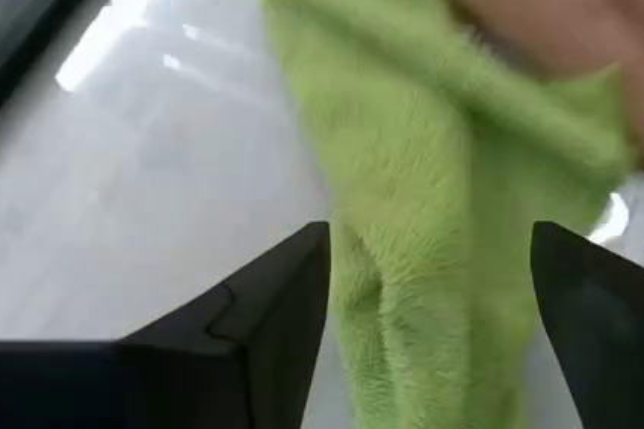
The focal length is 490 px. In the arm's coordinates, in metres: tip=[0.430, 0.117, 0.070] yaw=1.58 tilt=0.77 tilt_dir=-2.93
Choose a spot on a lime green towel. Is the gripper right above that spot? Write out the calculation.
Lime green towel: at (467, 151)
Where the gripper would land: (453, 279)
Gap right in the picture: about 0.006 m
Gap up in the picture: about 0.043 m
Picture right, in the arm's axes = (cos(yaw), sin(yaw)) = (cos(1.58), sin(1.58)) = (-0.009, 1.000)
Picture up, in the arm's axes = (-sin(yaw), cos(yaw)) = (-1.000, -0.009)
Move = gap right * picture right + gap up * picture up = 0.006 * (-0.009, 1.000) + 0.043 * (-1.000, -0.009) = (-0.043, 0.006) m
Target = tip + move = (0.430, 0.117) + (-0.043, 0.006) = (0.387, 0.123) m
Length of the move = sqrt((-0.043)^2 + 0.006^2) = 0.043 m
Lined up (within 0.02 m)? 0.043 >= 0.02, so no
